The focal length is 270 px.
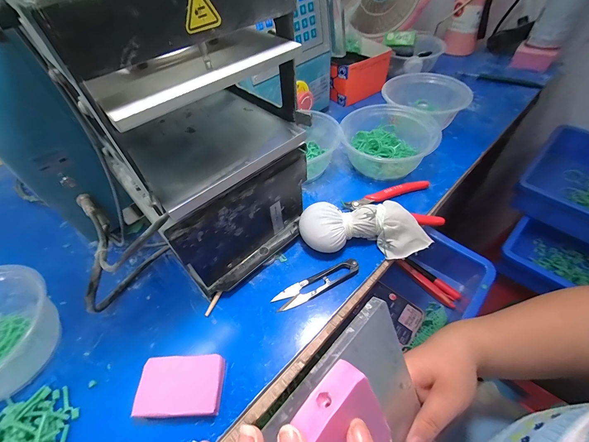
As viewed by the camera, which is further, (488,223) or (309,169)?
(488,223)

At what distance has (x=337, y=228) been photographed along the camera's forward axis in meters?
0.304

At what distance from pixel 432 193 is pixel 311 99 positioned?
9.48 inches

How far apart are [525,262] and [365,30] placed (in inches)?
26.14

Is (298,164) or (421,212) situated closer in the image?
(298,164)

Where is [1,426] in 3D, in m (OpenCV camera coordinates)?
(-0.243, 0.171, 0.222)

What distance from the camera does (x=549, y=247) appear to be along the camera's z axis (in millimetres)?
594

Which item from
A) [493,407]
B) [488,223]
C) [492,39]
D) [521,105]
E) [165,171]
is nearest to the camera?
[165,171]

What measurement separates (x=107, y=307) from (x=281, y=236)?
21.1cm

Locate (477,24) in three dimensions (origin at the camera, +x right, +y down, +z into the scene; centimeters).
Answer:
(40.5, -43.3, 59.1)

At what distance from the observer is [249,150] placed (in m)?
0.228

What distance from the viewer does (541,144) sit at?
0.729 metres

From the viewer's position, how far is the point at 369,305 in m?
0.167

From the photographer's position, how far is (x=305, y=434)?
0.123 m

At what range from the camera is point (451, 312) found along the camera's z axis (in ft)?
1.340

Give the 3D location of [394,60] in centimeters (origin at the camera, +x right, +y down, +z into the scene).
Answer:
(21.2, -34.1, 56.8)

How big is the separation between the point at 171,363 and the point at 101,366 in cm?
7.9

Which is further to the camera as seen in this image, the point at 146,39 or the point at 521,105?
the point at 521,105

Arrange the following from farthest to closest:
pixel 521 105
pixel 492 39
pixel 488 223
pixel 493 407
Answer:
pixel 488 223
pixel 492 39
pixel 521 105
pixel 493 407

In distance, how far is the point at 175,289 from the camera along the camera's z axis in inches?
12.32

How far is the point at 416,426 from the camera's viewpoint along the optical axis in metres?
0.217

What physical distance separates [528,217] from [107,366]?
767mm

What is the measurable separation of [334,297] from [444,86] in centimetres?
41.7
